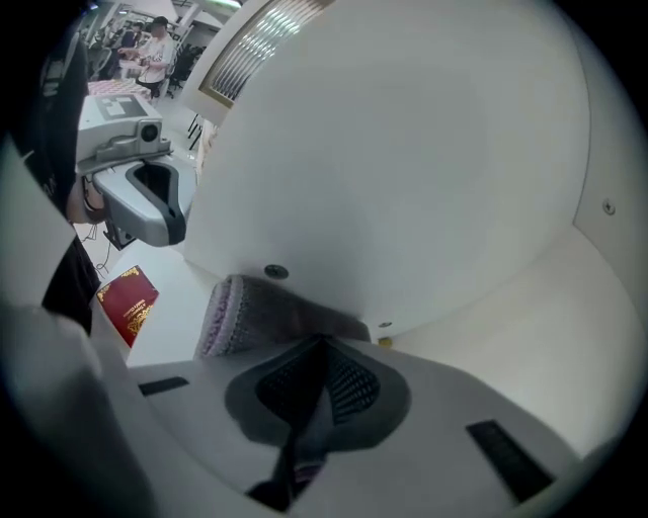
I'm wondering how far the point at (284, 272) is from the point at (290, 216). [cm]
3.8cm

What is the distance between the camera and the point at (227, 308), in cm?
8.5cm

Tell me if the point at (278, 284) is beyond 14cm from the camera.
no

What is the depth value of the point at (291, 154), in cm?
4.6cm

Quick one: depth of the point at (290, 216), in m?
0.064m

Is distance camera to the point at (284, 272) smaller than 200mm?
yes

